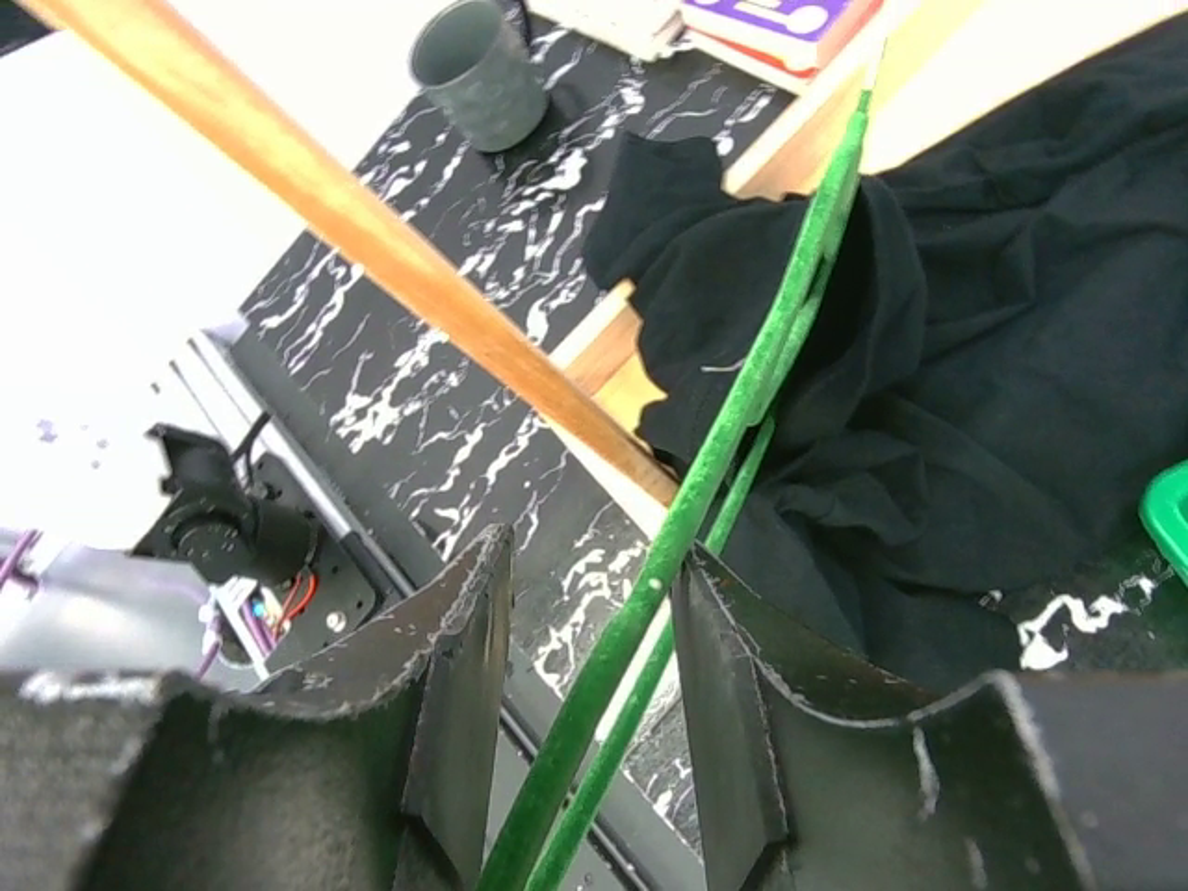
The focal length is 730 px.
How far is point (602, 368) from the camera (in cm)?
49.2
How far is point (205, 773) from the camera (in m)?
0.039
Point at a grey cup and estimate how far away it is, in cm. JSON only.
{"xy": [481, 71], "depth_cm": 56.4}
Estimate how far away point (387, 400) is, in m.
0.604
